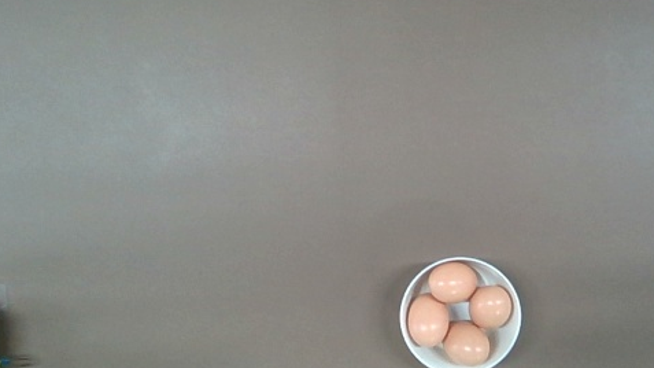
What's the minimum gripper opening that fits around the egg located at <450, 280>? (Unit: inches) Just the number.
1.9

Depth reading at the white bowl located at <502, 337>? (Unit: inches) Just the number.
20.9

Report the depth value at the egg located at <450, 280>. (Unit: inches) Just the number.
20.4

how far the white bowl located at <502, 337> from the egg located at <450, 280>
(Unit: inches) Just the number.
3.2

